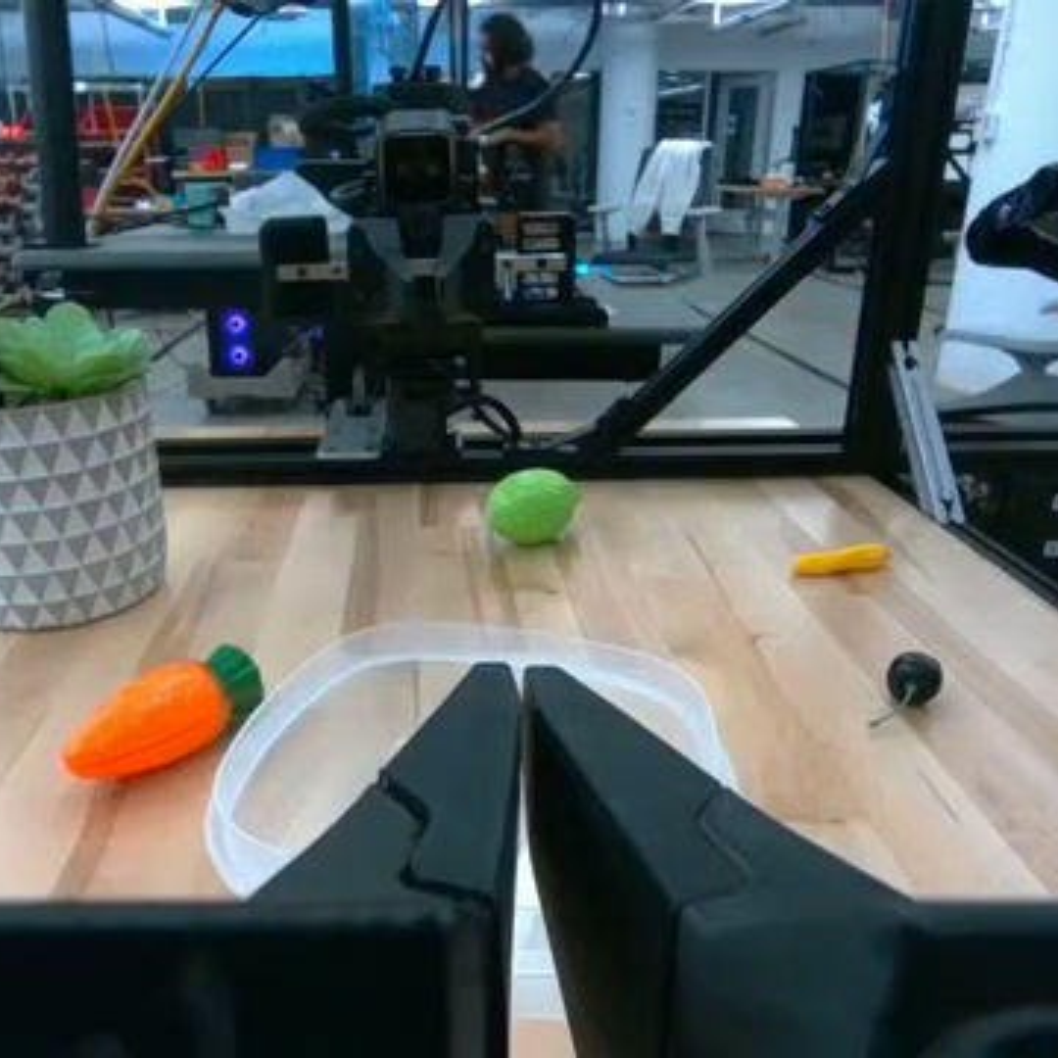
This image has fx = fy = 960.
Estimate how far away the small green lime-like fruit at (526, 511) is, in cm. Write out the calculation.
Real size ≈ 5.8 cm
Edges: (501, 537), (562, 476)
Size in the image = sqrt((562 - 501)^2 + (537 - 476)^2) = 86 px
Depth = focal length * real size / size in the image = 960 * 5.8 / 86 = 64.7 cm
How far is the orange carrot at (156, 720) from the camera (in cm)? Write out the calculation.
Real size ≈ 9.1 cm
Edges: (68, 770), (253, 667)
Size in the image = sqrt((253 - 68)^2 + (770 - 667)^2) = 212 px
Depth = focal length * real size / size in the image = 960 * 9.1 / 212 = 41.2 cm
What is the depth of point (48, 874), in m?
0.348
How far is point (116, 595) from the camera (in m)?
0.568
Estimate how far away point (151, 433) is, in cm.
58.2
